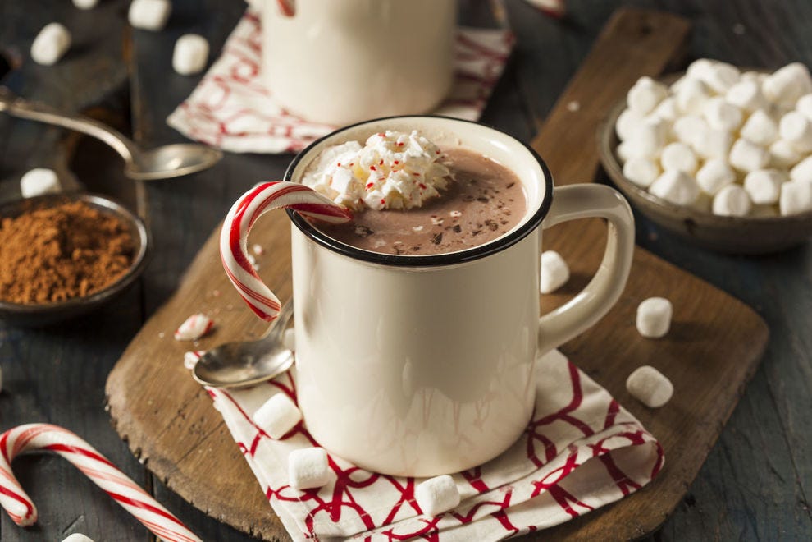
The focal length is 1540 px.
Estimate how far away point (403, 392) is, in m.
0.50
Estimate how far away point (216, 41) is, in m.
0.78
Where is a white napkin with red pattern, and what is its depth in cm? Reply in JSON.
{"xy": [282, 131], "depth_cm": 70.2}
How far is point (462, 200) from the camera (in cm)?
50.0
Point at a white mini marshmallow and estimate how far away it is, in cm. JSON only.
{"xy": [277, 415], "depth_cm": 53.4}
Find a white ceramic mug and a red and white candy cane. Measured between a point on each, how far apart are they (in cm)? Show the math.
White ceramic mug: at (437, 320), depth ~ 48.0 cm
Red and white candy cane: at (244, 225), depth ~ 46.9 cm
Gap in the image plane ~ 6.6 cm
Depth gap = 48.0 - 46.9 = 1.1 cm
Total distance = sqrt(gap in the image plane**2 + depth gap**2) = sqrt(6.6**2 + 1.1**2) = 6.7 cm
